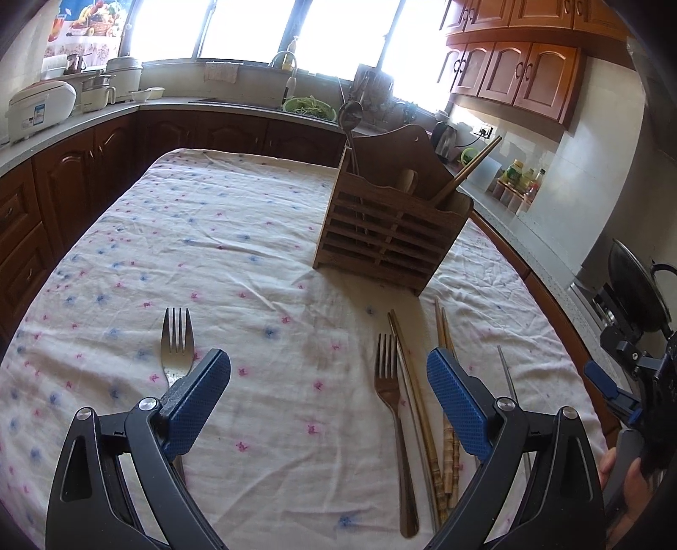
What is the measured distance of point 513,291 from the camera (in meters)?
0.413

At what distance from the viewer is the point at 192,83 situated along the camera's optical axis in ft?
3.941

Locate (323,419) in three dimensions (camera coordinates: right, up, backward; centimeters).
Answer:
(-0.1, -10.3, -17.0)

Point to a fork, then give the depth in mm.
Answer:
(392, 381), 211 mm

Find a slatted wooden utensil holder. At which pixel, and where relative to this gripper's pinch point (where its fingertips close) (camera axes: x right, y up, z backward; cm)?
(389, 231), offset (6.8, 8.4, -13.6)

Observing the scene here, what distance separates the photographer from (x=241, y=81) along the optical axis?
126.3 centimetres

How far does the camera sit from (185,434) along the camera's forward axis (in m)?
0.064

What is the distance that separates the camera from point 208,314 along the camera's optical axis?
0.689 feet

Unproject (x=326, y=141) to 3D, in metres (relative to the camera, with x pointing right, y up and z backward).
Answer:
(0.002, 0.651, -1.137)

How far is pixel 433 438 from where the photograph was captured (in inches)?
6.79

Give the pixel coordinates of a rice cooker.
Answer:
[40, 110]

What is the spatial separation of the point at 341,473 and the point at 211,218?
321 mm

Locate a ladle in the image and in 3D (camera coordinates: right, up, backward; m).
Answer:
[350,114], at (0.026, 0.170, -0.235)

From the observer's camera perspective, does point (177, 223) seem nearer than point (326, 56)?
Yes

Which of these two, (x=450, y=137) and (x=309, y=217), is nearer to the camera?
(x=309, y=217)

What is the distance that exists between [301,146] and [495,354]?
3.876ft

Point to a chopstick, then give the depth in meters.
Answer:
(470, 169), 0.266 meters

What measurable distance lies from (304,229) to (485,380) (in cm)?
30.3

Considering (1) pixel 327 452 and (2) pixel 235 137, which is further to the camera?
(2) pixel 235 137

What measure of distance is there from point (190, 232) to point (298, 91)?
1551mm

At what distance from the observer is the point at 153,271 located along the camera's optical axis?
0.223 metres

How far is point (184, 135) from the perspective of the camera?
1.006 m

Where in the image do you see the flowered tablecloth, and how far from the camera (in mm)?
[237, 237], 304 mm
